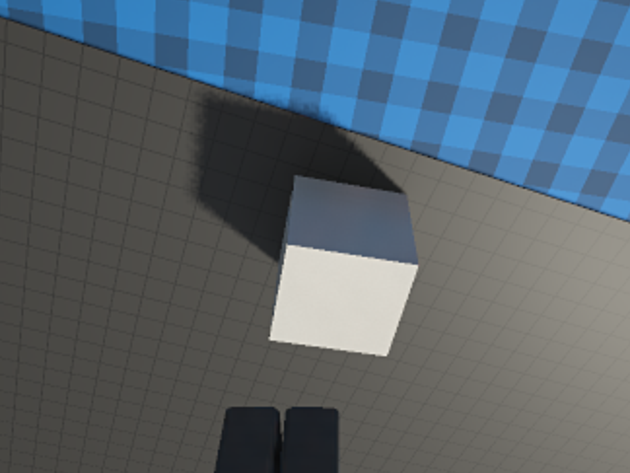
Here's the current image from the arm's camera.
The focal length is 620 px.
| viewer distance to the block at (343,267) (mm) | 176 |
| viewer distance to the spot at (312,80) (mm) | 184 |
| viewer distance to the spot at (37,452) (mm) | 294 |
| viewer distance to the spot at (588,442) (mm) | 281 |
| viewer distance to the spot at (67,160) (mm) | 202 |
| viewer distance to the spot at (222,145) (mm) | 197 |
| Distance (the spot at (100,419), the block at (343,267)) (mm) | 162 |
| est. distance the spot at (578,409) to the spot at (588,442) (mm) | 25 |
